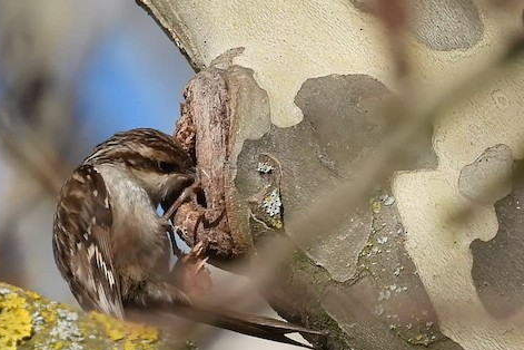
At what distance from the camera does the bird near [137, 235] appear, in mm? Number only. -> 544
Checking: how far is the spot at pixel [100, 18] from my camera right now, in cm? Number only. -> 75.0
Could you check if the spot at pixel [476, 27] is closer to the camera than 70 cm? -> yes
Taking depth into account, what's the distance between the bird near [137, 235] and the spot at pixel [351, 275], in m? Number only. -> 0.157
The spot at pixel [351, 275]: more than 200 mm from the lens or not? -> yes
